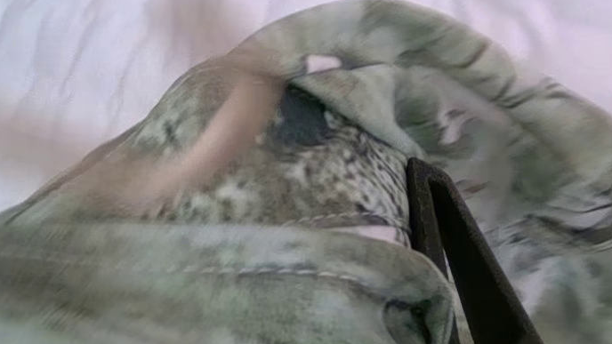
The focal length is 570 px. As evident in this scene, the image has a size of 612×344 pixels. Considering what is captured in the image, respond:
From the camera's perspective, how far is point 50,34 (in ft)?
1.773

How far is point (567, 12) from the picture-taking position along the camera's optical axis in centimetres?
27.6

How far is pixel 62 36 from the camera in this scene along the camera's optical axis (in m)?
0.529

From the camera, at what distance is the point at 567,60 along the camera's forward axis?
10.62 inches

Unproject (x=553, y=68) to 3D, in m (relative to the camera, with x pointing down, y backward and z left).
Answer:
(-0.051, -0.273, -0.121)

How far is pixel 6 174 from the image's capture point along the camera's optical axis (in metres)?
0.535

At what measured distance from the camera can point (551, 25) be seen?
0.279 metres

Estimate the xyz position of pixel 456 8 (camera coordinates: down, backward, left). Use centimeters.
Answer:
(-9.0, -31.2, -8.3)

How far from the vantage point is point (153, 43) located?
0.459 meters

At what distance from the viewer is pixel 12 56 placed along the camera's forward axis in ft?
1.864

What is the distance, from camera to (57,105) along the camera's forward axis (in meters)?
0.512
